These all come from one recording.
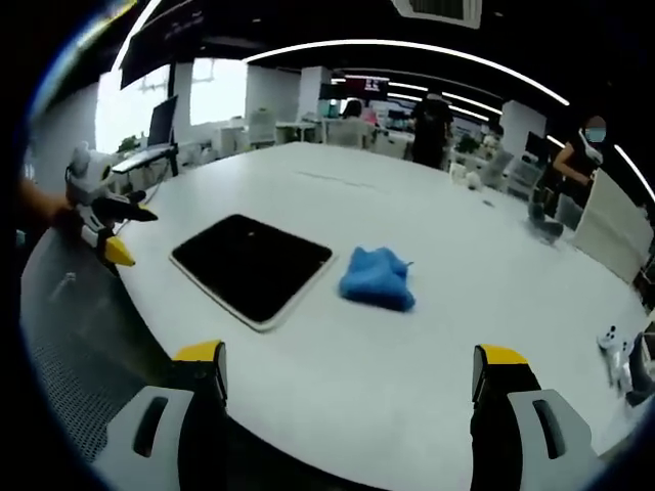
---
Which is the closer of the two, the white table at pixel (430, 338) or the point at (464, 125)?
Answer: The white table at pixel (430, 338).
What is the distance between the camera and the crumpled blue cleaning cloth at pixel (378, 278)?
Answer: Around 241 mm.
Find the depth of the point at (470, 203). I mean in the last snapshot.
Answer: Around 623 mm.
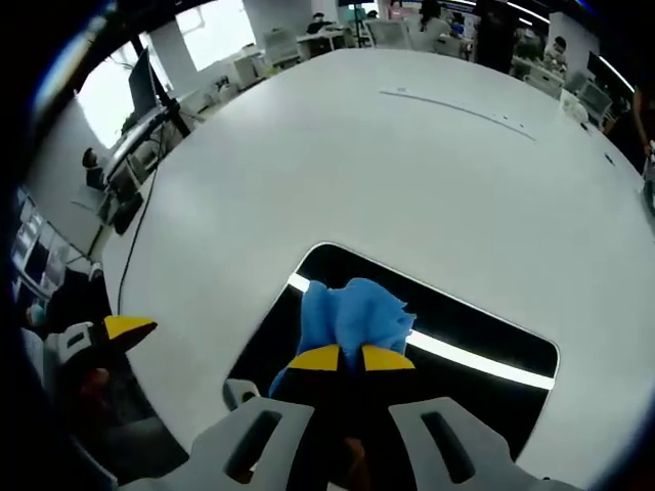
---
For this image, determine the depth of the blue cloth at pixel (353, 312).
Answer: Around 111 mm.
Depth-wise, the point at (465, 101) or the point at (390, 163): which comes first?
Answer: The point at (390, 163).
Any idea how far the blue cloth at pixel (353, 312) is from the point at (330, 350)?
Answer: Around 24 mm.
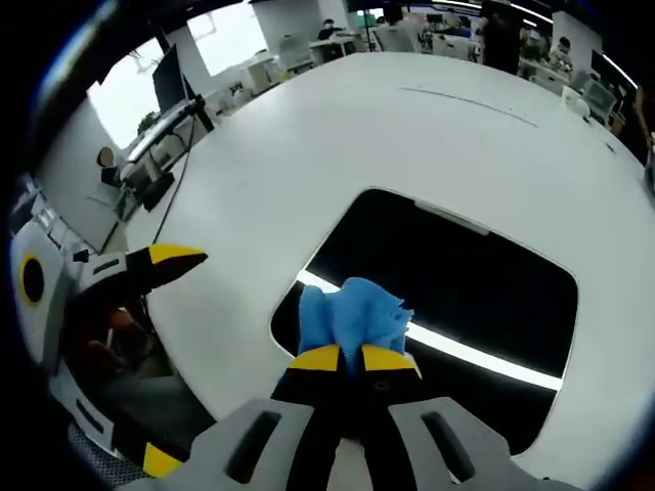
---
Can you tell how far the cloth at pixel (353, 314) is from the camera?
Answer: Around 111 mm.
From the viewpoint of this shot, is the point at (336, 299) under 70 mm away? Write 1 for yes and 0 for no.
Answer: 0
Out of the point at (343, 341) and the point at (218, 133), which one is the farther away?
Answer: The point at (218, 133).
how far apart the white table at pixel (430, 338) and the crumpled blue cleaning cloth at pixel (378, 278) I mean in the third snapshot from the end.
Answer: Around 92 mm.
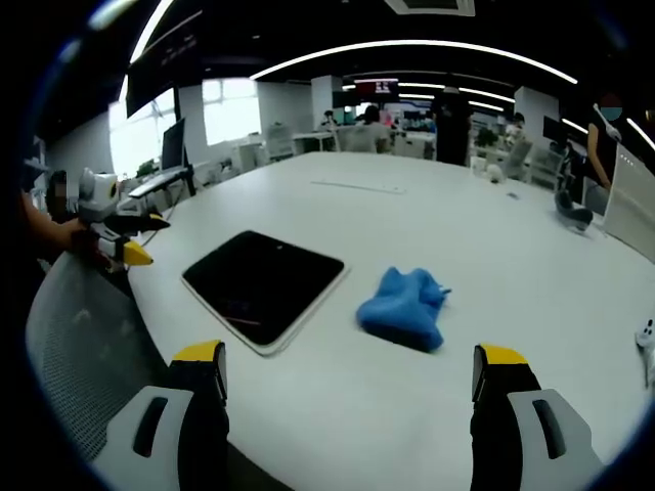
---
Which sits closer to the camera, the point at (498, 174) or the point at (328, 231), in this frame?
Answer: The point at (328, 231).
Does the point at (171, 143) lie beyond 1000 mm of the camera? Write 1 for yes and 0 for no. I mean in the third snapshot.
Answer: 1
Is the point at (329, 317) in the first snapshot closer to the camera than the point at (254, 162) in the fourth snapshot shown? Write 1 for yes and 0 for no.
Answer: 1
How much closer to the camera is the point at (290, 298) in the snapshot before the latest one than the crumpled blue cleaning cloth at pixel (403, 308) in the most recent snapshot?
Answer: 28 mm.
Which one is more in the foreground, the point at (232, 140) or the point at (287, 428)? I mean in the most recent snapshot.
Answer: The point at (287, 428).
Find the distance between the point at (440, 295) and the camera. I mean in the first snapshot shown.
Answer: Around 267 mm.
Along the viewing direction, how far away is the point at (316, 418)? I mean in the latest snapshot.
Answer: Around 131 mm.
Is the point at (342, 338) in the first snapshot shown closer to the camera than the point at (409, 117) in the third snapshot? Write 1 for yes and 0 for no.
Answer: 1
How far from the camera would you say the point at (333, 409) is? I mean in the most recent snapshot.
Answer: Around 138 mm.
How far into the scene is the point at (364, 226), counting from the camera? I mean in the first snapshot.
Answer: Around 398 mm.
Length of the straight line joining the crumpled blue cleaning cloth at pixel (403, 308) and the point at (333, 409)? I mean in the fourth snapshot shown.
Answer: Around 109 mm.
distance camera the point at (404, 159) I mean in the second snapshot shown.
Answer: Around 212 mm.
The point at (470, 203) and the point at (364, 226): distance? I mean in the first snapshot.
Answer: Around 466 mm.
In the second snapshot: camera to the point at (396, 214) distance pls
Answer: Around 179 mm.
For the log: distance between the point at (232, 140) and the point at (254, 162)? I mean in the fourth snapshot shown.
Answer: Around 977 mm.
